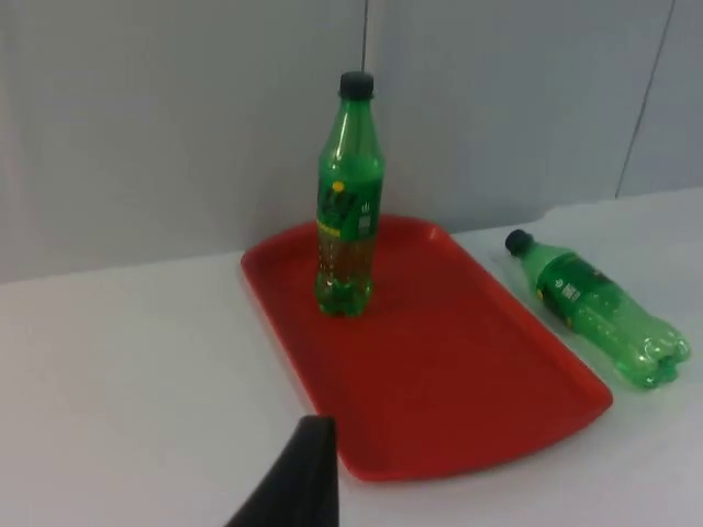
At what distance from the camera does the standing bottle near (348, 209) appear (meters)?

Roughly 0.600 meters

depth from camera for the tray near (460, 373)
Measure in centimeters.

Roughly 62.0 centimeters

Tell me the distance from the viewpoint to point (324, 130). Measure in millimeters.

Roughly 708 millimeters

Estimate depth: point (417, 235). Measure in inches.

Roughly 32.0 inches

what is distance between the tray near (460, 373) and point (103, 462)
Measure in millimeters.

Roughly 310 millimeters

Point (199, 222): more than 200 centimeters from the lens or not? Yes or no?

No

